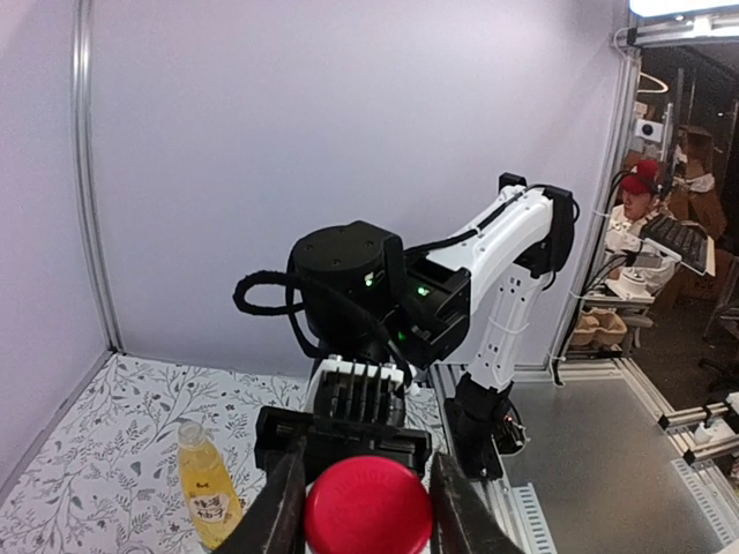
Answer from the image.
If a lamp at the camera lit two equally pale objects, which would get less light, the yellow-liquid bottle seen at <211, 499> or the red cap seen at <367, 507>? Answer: the yellow-liquid bottle
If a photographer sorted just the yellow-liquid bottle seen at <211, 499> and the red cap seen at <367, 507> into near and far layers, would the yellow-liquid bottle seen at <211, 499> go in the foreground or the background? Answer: the background
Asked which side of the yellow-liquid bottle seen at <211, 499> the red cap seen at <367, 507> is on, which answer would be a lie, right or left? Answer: left
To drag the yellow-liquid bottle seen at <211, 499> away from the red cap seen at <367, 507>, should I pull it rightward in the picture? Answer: no
